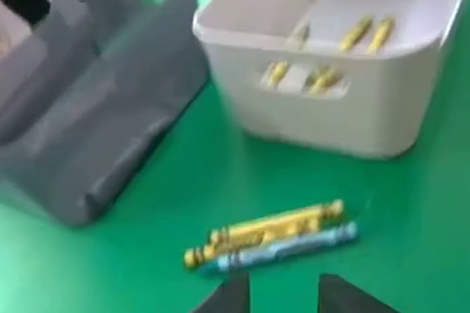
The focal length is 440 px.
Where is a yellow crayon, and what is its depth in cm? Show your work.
Location: (305, 218)
Endpoints: (208, 242), (343, 209)
Apparent size = sqrt((343 - 208)**2 + (242 - 209)**2) = 139 px
Actual size ~ 7.8 cm
Distance from the camera = focal length * actual size / apparent size = 440 * 7.8 / 139 = 24.7 cm
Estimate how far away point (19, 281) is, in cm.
27.4
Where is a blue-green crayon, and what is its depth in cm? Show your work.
Location: (329, 238)
Endpoints: (200, 270), (356, 230)
Apparent size = sqrt((356 - 200)**2 + (270 - 230)**2) = 161 px
Actual size ~ 8.8 cm
Distance from the camera = focal length * actual size / apparent size = 440 * 8.8 / 161 = 24.0 cm
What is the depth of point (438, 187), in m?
0.246
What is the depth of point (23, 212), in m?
0.308
